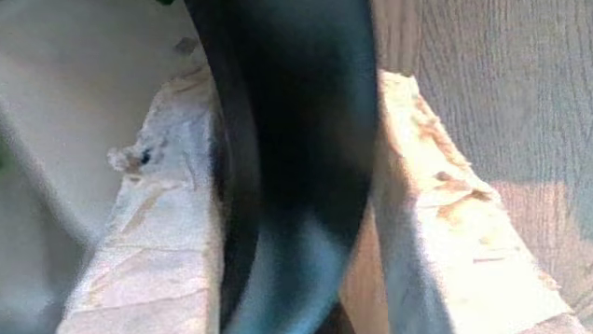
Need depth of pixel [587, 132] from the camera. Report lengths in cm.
47.4 centimeters
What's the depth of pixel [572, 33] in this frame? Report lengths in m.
0.422 meters
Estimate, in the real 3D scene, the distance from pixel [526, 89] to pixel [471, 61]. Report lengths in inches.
1.9 inches
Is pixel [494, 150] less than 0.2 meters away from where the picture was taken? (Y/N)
N
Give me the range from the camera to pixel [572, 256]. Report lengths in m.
0.559 meters
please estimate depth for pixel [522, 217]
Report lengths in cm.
53.2 centimeters
